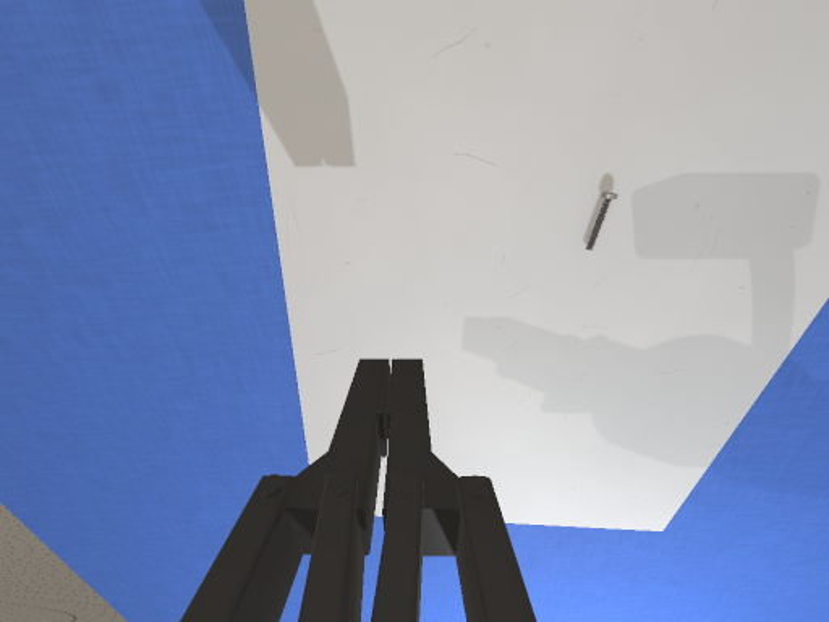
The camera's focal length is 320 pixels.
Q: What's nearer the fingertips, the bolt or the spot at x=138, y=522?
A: the bolt
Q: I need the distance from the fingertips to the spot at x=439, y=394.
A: ~3.3 inches
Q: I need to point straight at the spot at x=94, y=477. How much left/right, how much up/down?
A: left: 8.9 inches; down: 5.6 inches
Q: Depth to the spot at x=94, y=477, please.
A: ~9.3 inches
